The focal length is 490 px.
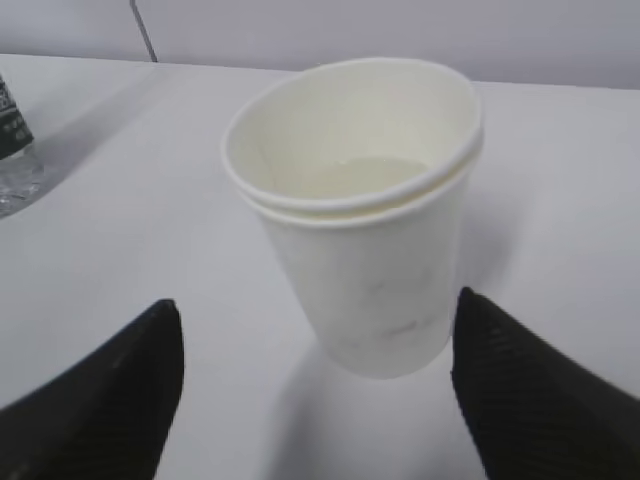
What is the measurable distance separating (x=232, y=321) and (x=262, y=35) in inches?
10.69

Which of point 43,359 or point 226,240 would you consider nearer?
point 43,359

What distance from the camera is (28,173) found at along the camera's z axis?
31.3cm

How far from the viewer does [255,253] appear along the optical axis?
0.778ft

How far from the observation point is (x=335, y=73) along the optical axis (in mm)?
163

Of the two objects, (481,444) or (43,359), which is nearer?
(481,444)

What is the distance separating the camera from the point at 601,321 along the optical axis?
0.18m

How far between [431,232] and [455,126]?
0.04 metres

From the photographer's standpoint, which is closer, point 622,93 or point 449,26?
point 622,93

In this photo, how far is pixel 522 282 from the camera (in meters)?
0.20

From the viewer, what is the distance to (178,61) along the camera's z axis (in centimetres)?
46.3

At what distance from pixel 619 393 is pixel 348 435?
102 mm

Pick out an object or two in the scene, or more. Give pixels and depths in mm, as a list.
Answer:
- cup [361, 220]: 114 mm

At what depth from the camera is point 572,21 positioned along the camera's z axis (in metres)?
0.29

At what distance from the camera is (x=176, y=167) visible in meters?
0.31

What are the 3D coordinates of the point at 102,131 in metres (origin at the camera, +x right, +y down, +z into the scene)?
(-0.165, -0.068, 0.370)

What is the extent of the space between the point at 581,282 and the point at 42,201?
11.89 inches

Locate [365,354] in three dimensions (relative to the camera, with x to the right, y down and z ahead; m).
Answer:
(0.015, 0.044, 0.165)
